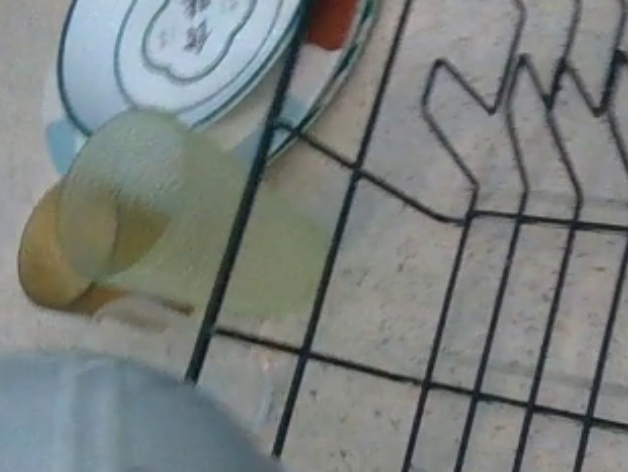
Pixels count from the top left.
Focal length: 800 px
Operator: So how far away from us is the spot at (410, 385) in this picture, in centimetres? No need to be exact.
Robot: It's about 37 cm away.
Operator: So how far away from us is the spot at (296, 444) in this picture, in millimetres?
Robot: It's 401 mm away.
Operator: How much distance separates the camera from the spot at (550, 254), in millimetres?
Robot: Approximately 353 mm.
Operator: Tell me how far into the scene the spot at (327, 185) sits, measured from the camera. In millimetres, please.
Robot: The spot at (327, 185) sits about 444 mm away.
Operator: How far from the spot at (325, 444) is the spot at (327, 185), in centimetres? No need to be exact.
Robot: I get 14 cm.
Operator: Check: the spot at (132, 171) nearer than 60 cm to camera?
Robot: Yes.
